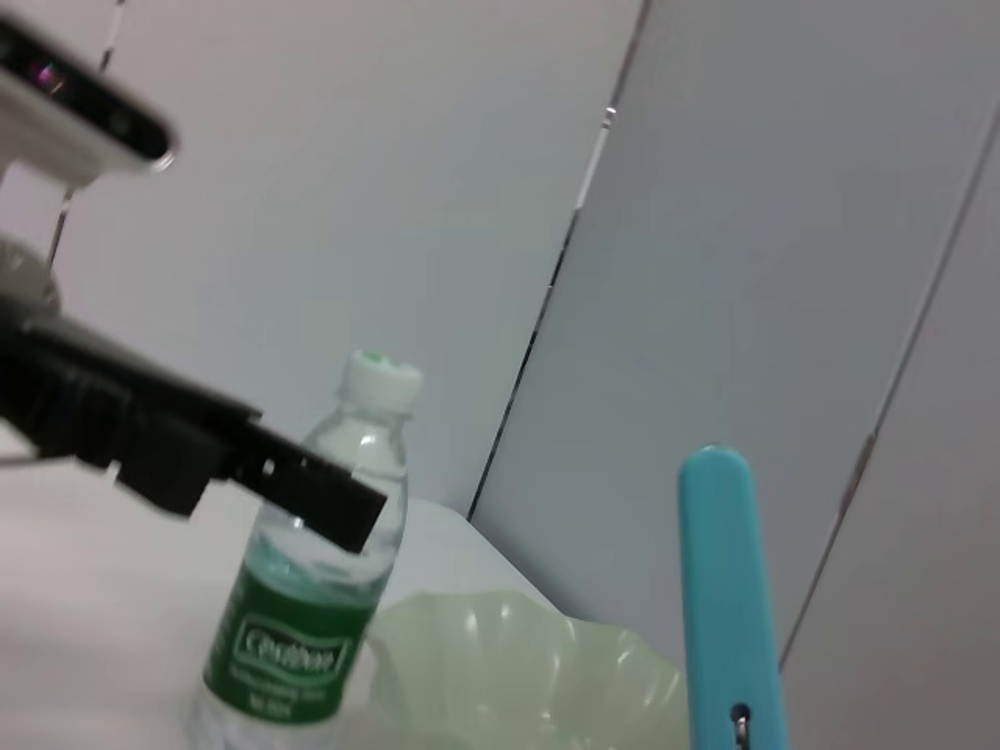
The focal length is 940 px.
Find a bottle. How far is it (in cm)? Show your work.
Pixel: (303, 600)
Edge pixels: (250, 539), (385, 585)
Size in pixels = sqrt((385 - 250)^2 + (585 - 539)^2) = 143 px
Physical size ≈ 5.7 cm
Depth = focal length * physical size / size in pixels = 940 * 5.7 / 143 = 37.5 cm
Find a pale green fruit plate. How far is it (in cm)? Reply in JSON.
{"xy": [491, 671], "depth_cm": 50.3}
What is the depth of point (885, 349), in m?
0.54
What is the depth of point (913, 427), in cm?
51.5
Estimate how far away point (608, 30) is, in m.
0.84
